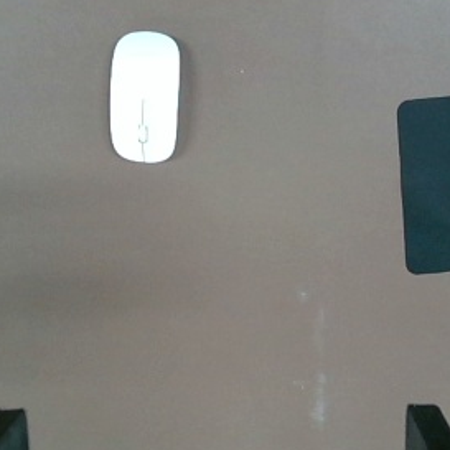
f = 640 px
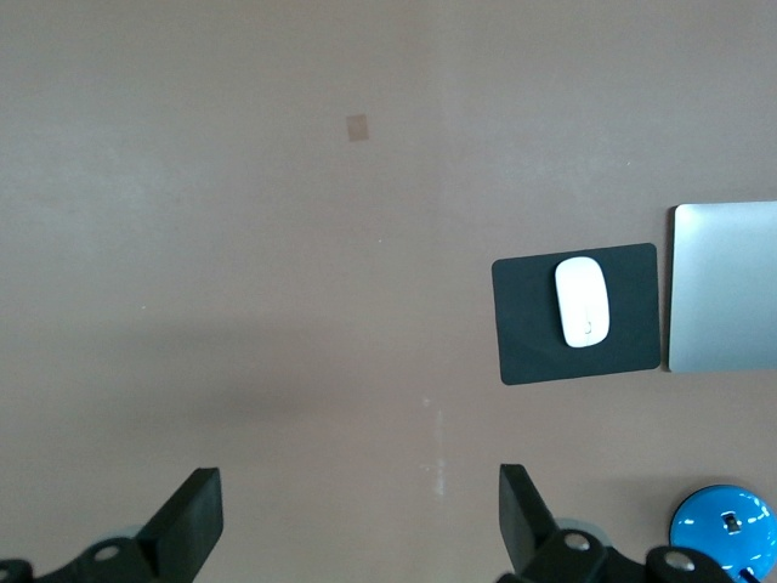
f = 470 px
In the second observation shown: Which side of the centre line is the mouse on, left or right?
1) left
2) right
2) right

